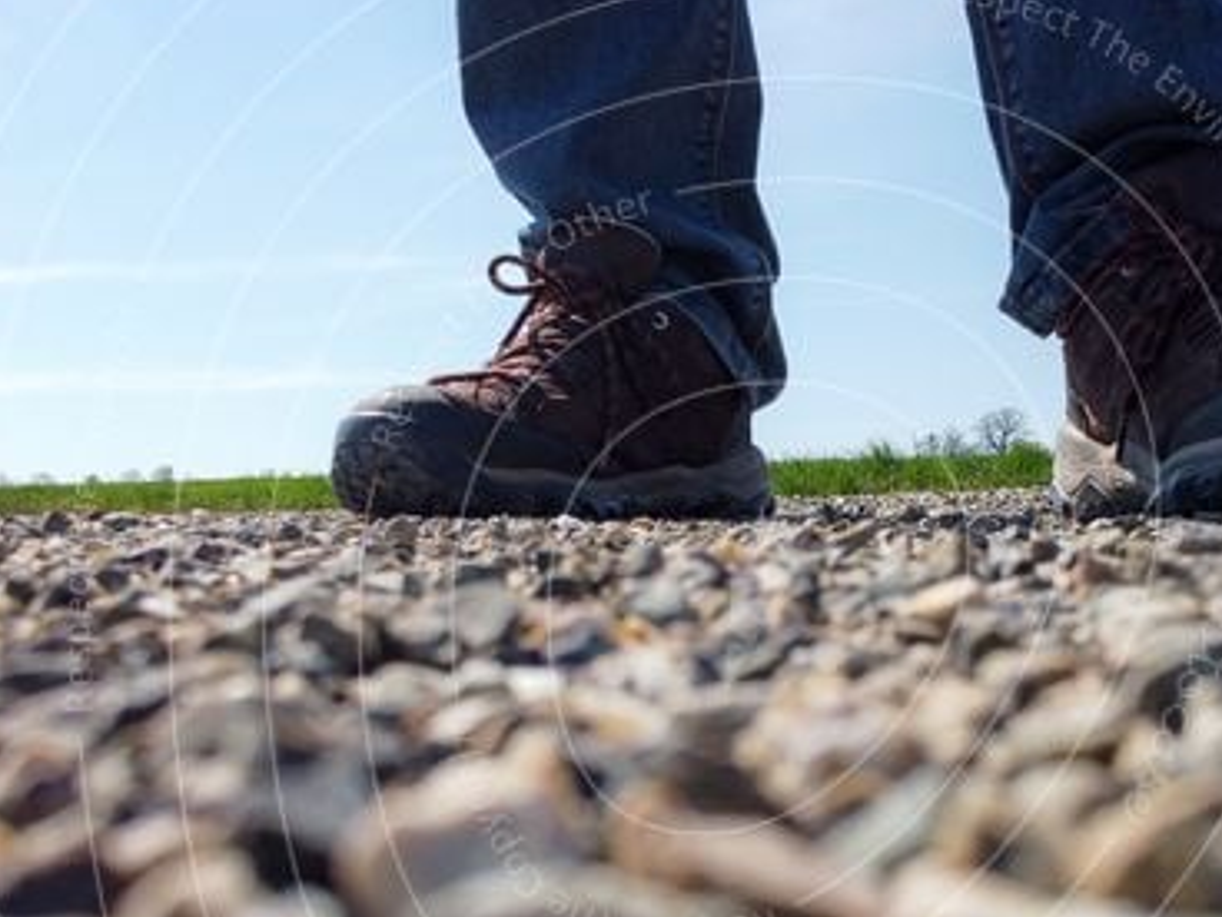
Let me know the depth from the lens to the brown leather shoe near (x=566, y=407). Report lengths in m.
1.37

